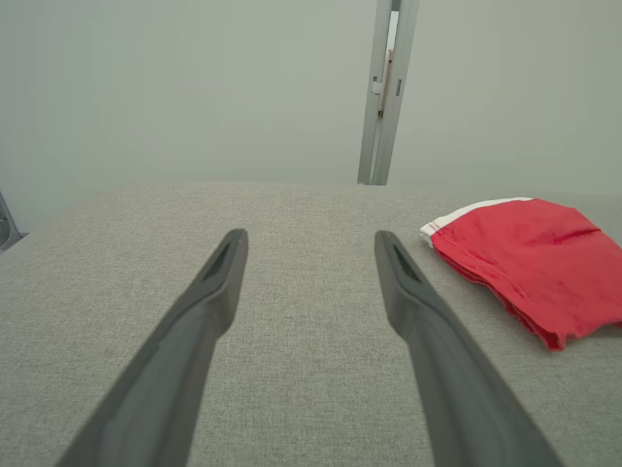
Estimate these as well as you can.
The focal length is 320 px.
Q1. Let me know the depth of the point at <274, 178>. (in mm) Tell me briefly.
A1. Roughly 834 mm.

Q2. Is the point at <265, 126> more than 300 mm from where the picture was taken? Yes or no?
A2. Yes.

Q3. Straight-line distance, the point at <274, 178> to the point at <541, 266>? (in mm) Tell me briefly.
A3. The distance is about 659 mm.

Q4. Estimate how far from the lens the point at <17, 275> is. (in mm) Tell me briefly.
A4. Somewhere near 299 mm.

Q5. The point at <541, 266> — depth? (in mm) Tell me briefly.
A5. Its depth is about 269 mm.

